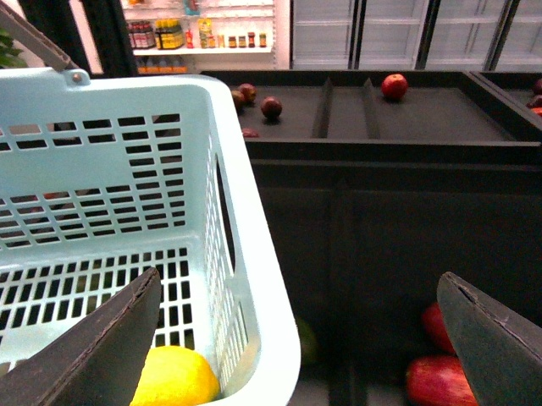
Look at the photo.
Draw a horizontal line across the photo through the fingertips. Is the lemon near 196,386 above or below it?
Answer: Below.
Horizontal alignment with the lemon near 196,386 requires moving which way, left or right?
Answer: Left.
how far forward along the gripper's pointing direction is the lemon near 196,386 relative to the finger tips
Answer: Roughly 6.4 cm.
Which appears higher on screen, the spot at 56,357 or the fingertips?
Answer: The fingertips.
